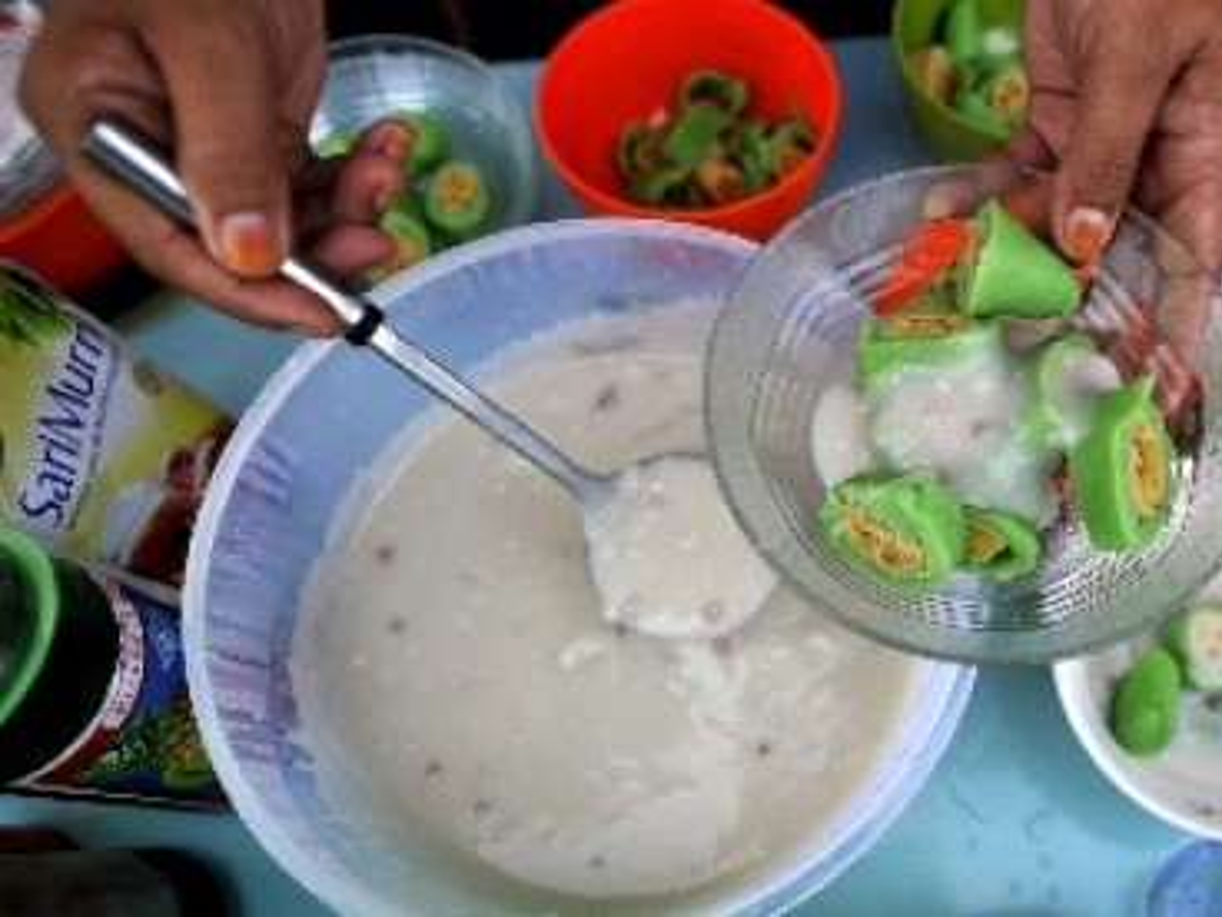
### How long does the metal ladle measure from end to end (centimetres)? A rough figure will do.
30

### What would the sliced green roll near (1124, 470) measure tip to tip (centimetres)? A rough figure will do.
5

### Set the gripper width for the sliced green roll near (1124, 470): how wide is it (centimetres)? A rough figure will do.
3

